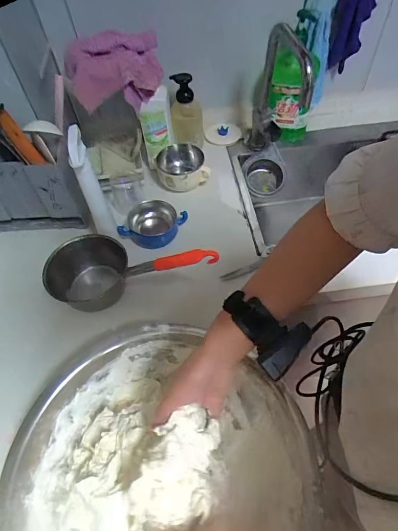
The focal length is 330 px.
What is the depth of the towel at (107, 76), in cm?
70.1
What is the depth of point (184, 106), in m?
0.85
